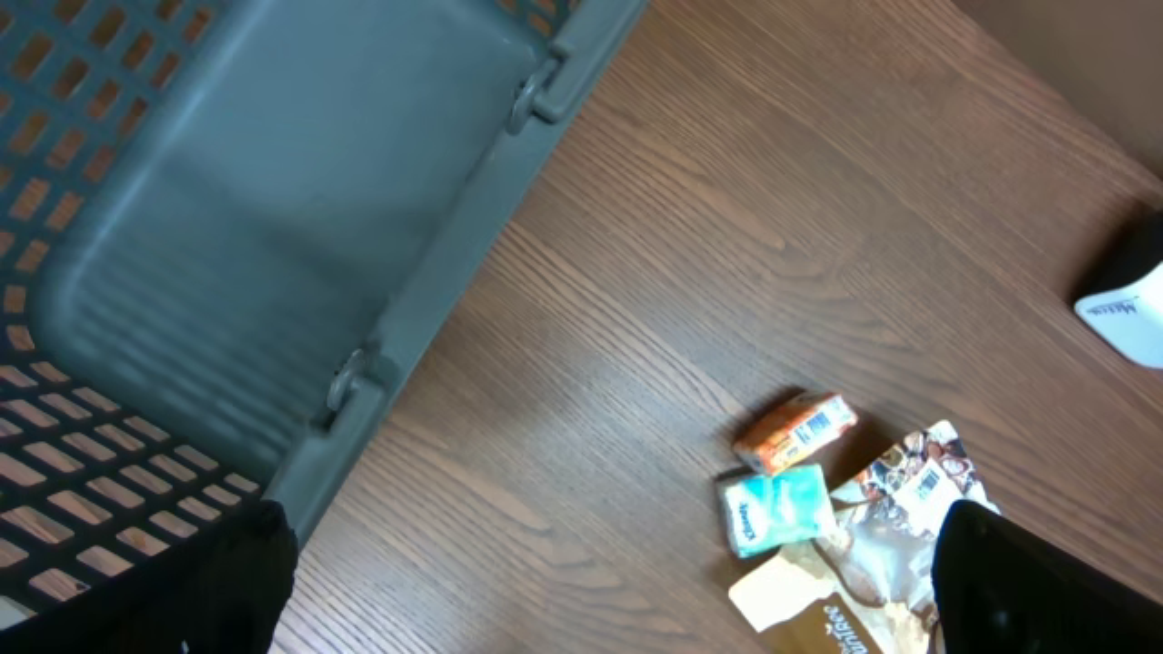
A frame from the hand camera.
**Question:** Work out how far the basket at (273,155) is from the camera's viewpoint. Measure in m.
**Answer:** about 0.408 meters

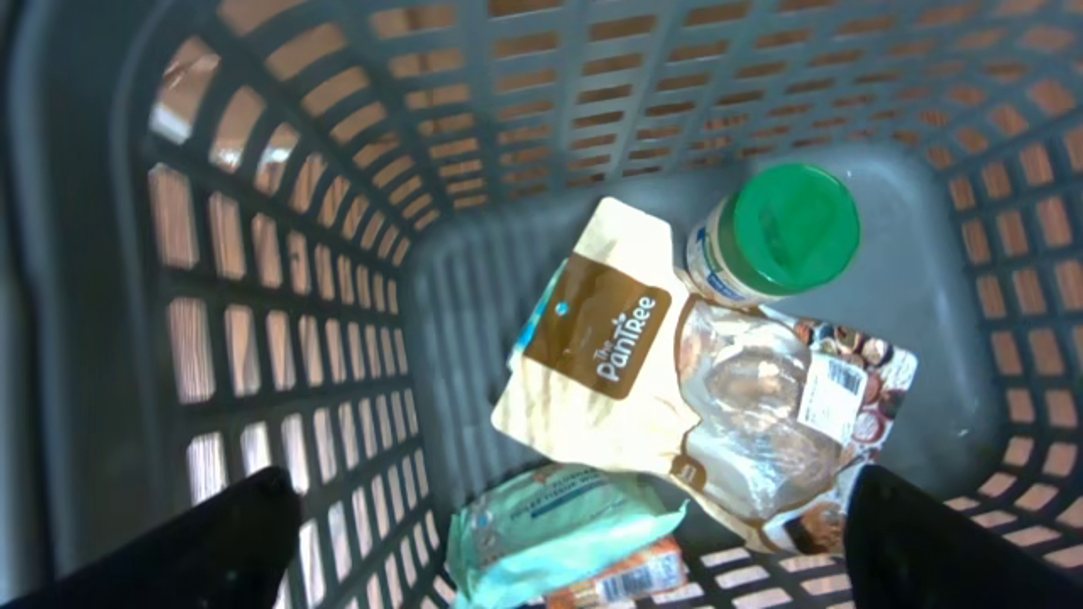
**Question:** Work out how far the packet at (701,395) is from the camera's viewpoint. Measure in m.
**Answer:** about 0.321 meters

